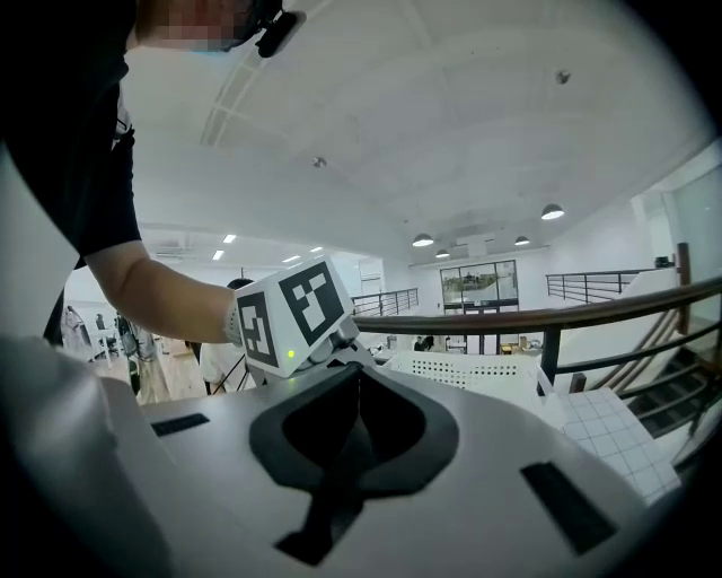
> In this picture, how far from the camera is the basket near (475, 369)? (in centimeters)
Roughly 37.5cm.
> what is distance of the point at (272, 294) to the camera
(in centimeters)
9.8cm.
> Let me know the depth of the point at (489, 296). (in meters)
About 6.331m.
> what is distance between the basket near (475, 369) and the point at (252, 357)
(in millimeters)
About 496mm.
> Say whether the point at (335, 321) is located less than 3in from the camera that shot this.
no
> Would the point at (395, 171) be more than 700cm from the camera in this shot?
no
